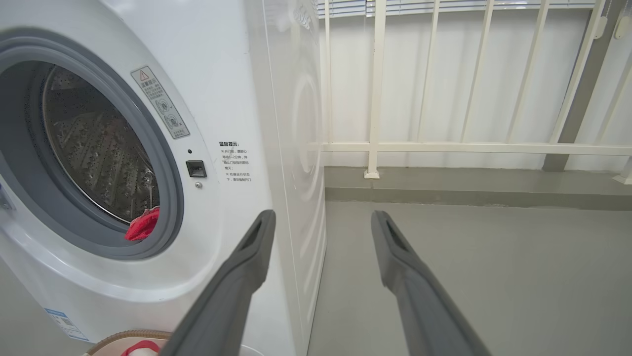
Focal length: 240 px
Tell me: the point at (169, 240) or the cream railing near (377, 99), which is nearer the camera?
The point at (169, 240)
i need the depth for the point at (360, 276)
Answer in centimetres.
74.7cm
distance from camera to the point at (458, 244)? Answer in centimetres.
84.8cm
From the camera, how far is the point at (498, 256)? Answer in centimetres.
77.9cm
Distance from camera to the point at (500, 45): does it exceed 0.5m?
Yes
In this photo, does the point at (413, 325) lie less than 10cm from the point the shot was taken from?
Yes
